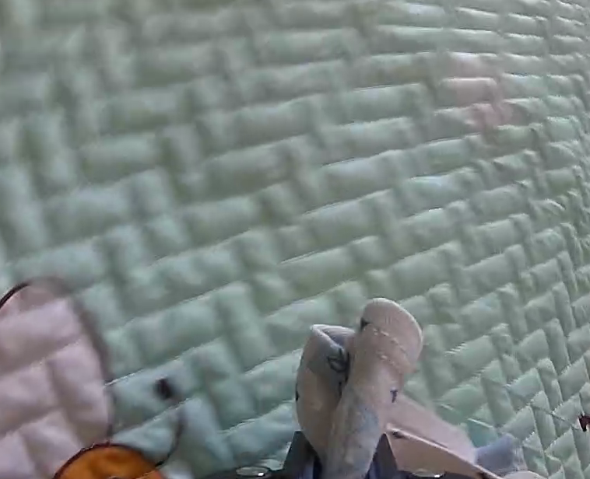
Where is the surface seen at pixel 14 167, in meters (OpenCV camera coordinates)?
(-0.096, -0.027, 0.182)

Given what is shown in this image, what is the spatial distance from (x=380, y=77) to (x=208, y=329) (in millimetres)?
154

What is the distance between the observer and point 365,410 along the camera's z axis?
0.113 m

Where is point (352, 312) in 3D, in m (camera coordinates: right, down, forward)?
(0.024, 0.031, 0.242)

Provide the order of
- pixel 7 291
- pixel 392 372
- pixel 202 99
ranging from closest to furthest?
pixel 392 372
pixel 7 291
pixel 202 99

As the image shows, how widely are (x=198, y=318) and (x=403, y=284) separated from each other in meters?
0.099

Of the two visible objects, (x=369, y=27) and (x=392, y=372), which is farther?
(x=369, y=27)

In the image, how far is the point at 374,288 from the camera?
25.0cm

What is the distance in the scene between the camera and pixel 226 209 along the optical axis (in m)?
0.222

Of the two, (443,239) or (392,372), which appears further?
(443,239)

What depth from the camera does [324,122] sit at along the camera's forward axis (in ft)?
0.845

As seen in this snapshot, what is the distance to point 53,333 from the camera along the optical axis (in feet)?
0.585

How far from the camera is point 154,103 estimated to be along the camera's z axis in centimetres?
21.5

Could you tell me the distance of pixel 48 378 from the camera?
174mm

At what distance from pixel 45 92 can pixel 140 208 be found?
56 mm

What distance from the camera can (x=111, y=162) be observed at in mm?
202

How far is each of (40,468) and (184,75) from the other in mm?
155

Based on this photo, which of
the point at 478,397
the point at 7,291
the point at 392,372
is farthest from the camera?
the point at 478,397

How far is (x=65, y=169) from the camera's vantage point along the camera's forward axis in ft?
0.629

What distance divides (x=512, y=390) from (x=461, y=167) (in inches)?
4.78

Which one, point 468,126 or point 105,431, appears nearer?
point 105,431

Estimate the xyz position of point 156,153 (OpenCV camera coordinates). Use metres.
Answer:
(-0.051, -0.033, 0.212)

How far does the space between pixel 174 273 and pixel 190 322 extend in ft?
0.060
